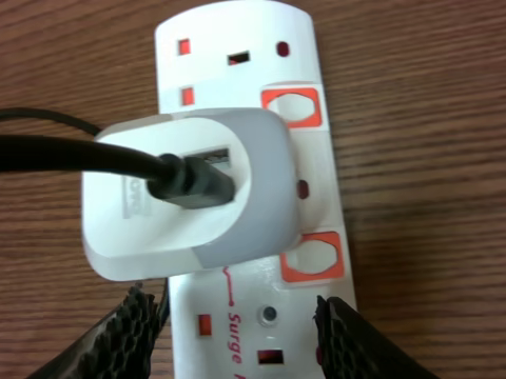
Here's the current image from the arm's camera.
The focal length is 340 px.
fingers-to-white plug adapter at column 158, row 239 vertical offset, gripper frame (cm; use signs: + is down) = -2.0
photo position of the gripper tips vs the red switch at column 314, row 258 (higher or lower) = lower
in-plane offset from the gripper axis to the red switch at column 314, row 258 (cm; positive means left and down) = [-2.5, -0.1]
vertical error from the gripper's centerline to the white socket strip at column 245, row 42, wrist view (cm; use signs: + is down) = -6.7
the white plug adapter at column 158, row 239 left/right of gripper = left
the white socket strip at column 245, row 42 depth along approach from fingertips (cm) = 7.3
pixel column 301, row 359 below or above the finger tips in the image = below
